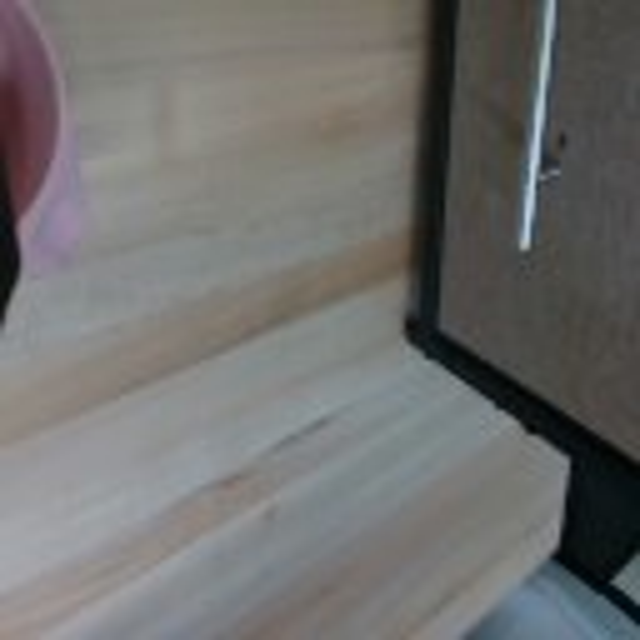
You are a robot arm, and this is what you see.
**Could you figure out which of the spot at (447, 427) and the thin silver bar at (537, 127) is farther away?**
the spot at (447, 427)

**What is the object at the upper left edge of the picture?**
It is a smooth, curved pink object that is only partly in view.

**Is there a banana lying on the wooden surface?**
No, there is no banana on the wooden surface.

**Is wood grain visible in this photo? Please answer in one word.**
Yes

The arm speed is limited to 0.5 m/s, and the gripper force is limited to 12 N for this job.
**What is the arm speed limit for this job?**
0.5 m/s

